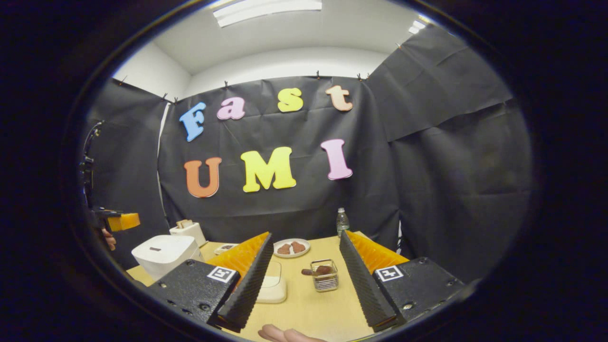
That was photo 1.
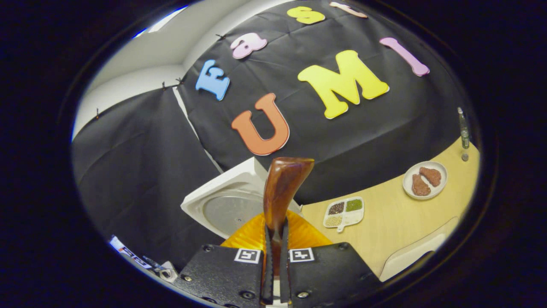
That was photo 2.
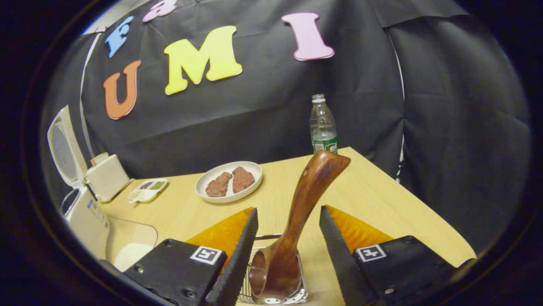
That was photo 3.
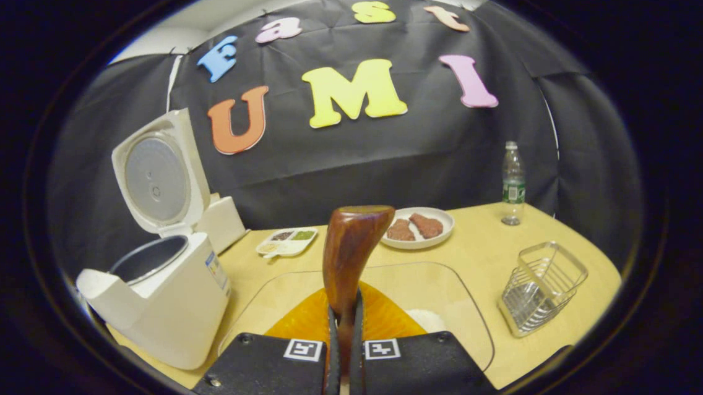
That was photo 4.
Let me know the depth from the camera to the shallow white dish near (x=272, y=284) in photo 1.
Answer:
It's roughly 362 mm from the lens.
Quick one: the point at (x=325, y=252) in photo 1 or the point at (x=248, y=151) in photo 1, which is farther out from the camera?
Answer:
I think the point at (x=248, y=151) in photo 1.
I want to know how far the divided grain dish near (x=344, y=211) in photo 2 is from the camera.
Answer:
That's 446 mm.
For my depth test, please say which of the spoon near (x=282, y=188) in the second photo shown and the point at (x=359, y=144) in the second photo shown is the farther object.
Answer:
The point at (x=359, y=144) in the second photo shown is farther.
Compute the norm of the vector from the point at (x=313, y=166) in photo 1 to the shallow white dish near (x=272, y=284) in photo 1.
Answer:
Looks like 785 mm.
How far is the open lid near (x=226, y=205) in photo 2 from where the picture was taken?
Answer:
About 197 mm.
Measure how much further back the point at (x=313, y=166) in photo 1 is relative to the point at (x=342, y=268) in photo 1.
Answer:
It's 516 mm deeper.
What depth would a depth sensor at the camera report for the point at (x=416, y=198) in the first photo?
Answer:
Roughly 755 mm from the viewpoint.
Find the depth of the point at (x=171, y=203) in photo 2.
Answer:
It's roughly 557 mm from the lens.
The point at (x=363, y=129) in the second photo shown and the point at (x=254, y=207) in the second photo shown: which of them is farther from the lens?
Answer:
The point at (x=363, y=129) in the second photo shown is farther.
